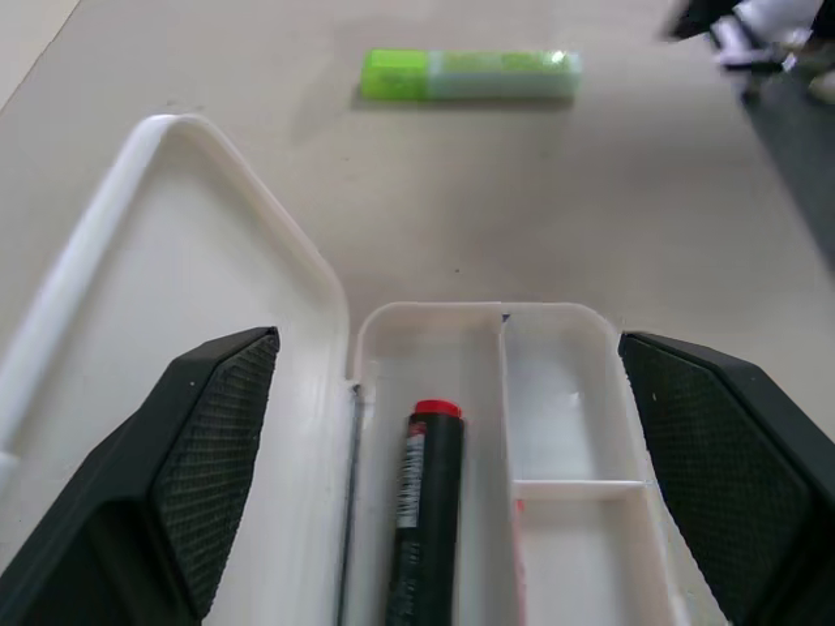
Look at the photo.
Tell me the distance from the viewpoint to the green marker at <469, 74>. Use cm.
27.3 centimeters

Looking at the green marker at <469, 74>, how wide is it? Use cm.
2.6 centimeters

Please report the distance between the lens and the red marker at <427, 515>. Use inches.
6.0 inches

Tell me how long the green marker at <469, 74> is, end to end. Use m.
0.116 meters

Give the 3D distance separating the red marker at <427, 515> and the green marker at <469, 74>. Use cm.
22.4 centimeters

